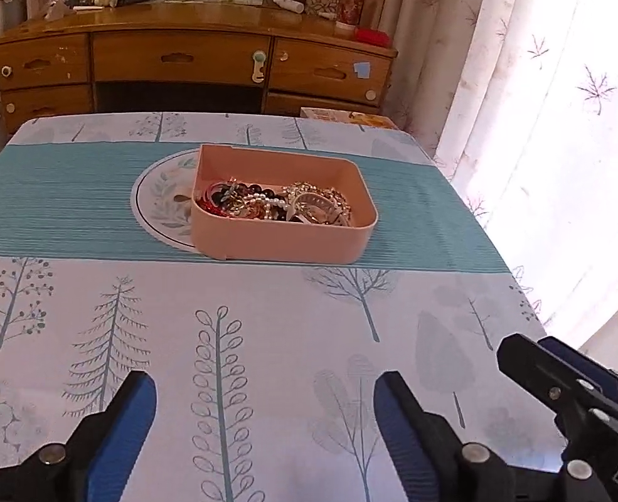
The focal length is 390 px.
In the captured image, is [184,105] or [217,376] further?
[184,105]

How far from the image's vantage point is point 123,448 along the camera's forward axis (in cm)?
7.8

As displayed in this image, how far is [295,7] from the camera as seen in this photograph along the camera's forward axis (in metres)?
1.20

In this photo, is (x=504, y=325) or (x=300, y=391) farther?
(x=504, y=325)

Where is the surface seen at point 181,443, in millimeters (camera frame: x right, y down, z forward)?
(-80, 124, 217)

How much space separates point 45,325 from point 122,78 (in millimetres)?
897

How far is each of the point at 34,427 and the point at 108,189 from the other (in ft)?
0.91

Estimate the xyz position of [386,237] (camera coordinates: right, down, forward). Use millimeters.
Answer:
(85, -15, 419)

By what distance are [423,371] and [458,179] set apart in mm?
544

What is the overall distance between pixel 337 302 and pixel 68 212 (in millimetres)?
290

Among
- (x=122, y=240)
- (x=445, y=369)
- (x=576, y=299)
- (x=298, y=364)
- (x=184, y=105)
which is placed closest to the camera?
(x=298, y=364)

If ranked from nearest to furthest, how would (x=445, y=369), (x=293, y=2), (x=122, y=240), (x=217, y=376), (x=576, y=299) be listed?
(x=217, y=376) → (x=445, y=369) → (x=122, y=240) → (x=576, y=299) → (x=293, y=2)

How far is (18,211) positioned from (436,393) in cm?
45.3

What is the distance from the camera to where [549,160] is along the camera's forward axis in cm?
49.2

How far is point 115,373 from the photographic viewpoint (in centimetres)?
24.2

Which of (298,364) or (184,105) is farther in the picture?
(184,105)

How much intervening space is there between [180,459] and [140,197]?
28.2cm

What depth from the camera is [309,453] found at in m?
0.23

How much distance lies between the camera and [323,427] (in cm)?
24.9

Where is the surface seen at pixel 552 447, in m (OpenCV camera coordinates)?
(0.222, 0.167, 0.261)

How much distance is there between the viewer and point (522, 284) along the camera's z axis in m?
0.57

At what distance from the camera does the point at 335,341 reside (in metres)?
0.30

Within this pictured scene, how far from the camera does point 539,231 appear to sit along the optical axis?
52.1 cm
